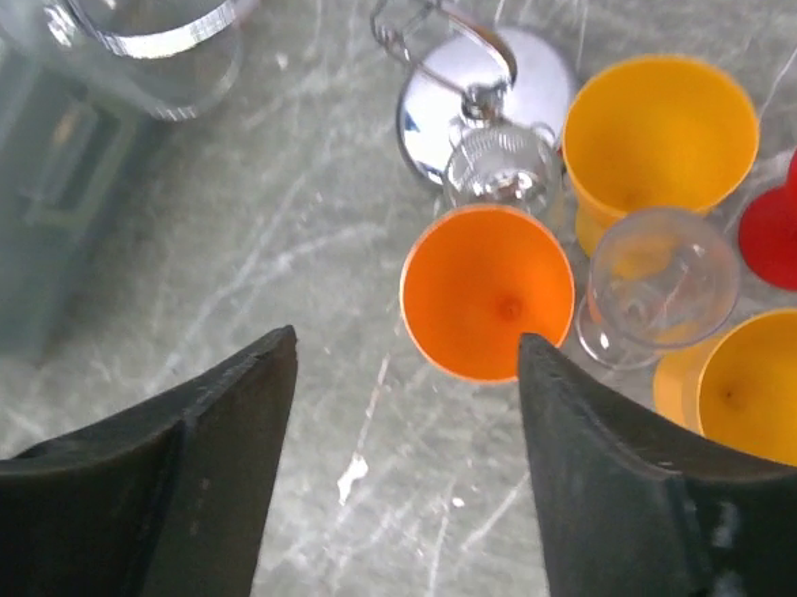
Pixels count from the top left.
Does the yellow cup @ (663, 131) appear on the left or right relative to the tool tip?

right

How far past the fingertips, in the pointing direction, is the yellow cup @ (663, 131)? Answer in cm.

18.2

